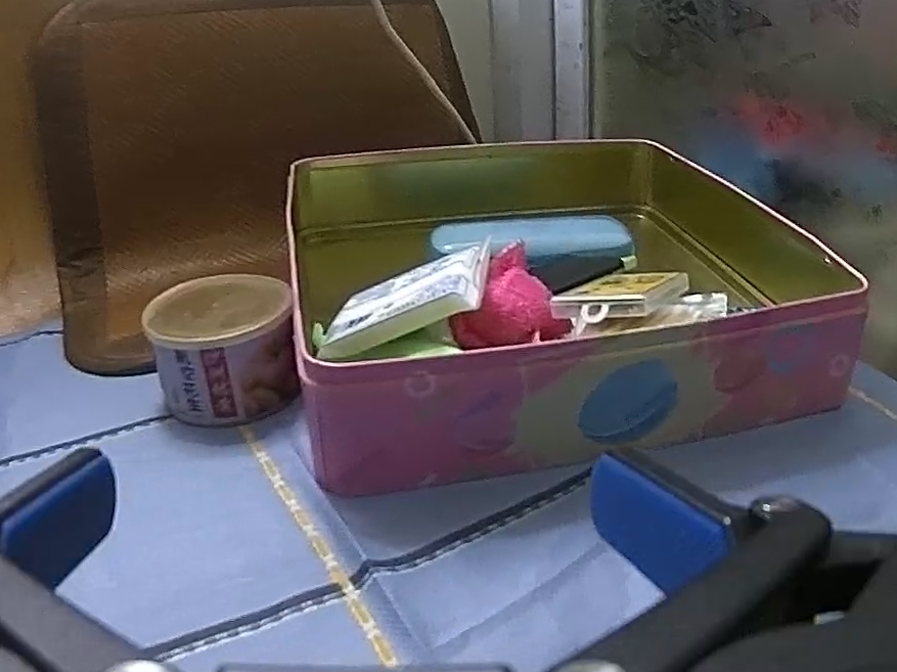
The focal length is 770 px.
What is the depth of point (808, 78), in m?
0.512
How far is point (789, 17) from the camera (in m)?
0.510
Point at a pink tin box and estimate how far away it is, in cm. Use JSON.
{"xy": [551, 404], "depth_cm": 32.8}
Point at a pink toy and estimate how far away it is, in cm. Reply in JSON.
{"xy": [511, 316], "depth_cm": 39.5}
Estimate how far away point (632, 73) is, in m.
0.676
